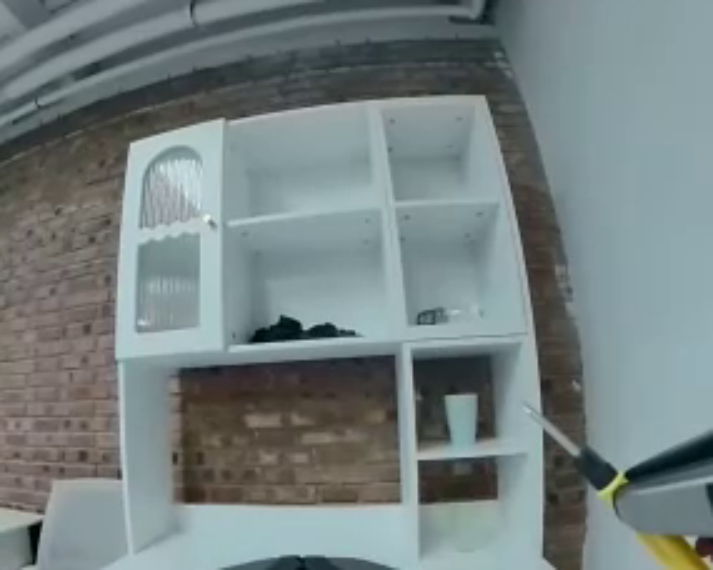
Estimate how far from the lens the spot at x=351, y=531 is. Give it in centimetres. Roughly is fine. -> 90 cm.
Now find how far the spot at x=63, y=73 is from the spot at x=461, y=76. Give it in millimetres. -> 1669 mm.
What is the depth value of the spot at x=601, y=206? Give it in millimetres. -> 1078 mm.
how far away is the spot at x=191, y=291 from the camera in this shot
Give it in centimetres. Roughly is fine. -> 89 cm.
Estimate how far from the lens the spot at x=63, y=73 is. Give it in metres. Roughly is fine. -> 1.34 m.
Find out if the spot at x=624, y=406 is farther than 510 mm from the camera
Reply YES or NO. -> YES.
